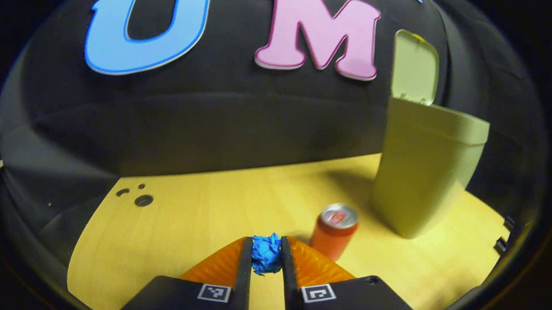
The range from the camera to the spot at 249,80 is 0.378 m.
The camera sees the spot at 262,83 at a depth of 0.391 m.
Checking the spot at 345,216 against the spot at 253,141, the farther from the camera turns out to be the spot at 253,141.
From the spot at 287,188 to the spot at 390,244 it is 0.304 m.
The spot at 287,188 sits 0.480 m from the camera.
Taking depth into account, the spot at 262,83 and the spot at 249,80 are 0.032 m apart.
